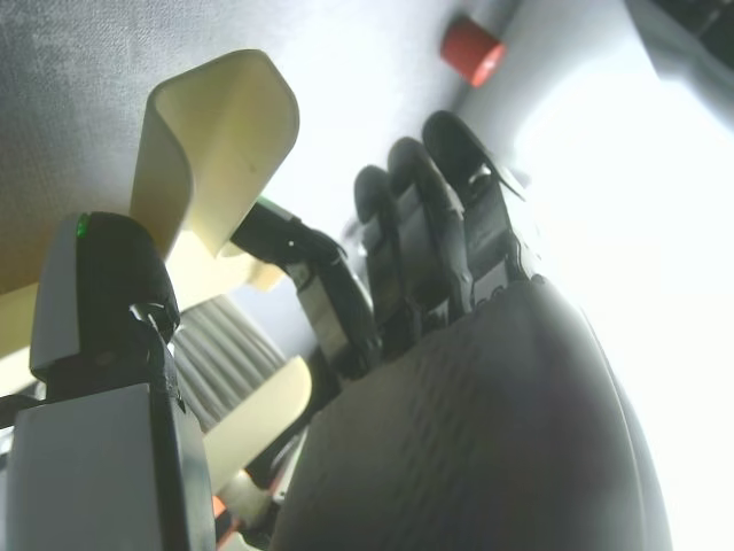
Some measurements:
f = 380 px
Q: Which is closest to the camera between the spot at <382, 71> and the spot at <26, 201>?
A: The spot at <26, 201>.
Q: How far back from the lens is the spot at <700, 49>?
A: 0.277 metres.
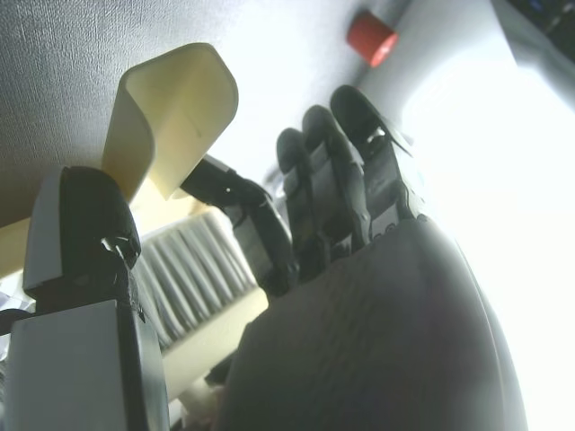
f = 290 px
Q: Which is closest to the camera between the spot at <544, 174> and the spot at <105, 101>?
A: The spot at <105, 101>.
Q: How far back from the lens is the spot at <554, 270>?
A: 0.334 metres.
